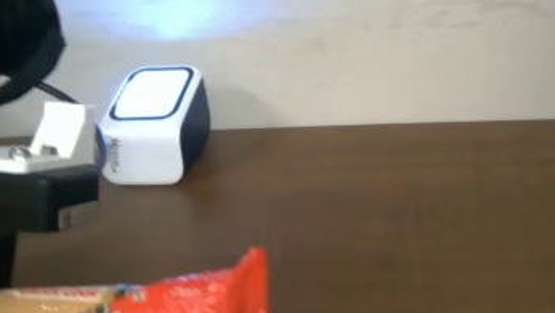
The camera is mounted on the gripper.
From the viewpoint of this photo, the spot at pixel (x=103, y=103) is 27.1 in away.
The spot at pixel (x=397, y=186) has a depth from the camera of 19.1 in.
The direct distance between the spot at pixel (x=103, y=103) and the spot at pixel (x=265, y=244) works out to 14.0 in.
